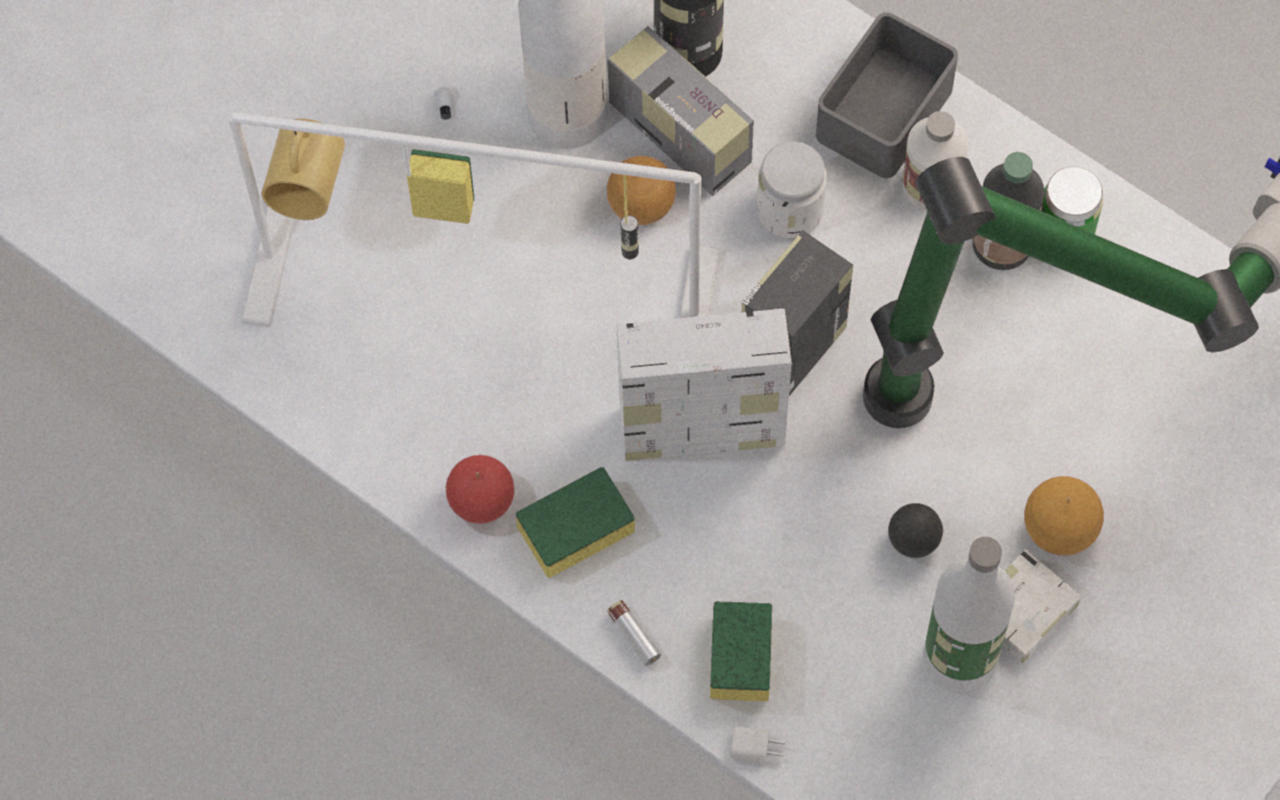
Prompt: Is the spot at (1128,162) or the mug at (302,173) the nearer one?
Response: Looks like the mug at (302,173).

Prompt: Tell me the distance between the camera and the sponge at (741,651). Report lengths in centimetres. No need to be exact.
Response: 321 cm, roughly.

Prompt: What depth would a depth sensor at the camera report for the battery at (629,238) (centimetres)? No need to be exact.
Response: The battery at (629,238) sits about 324 cm away.

Prompt: i need the depth for the spot at (768,85)
Report lengths in centimetres. No need to be exact.
Response: I'd say 352 cm.

Prompt: Which is nearer to us in this shot, the box at (1036,605) or the spot at (1057,28)?
Response: the box at (1036,605)

Prompt: Guess how far the spot at (1124,723) is from the lens. Report lengths in centimetres. No need to be exact.
Response: Depth: 322 cm.

Prompt: Between the spot at (1057,28) and the sponge at (741,651), what's the distance (centimetres)? No need to be exact.
Response: Around 162 cm, point to point.

Prompt: Checking: how far is the spot at (733,432) from my camera right now (centimetres)? No need to be exact.
Response: 330 cm or so.

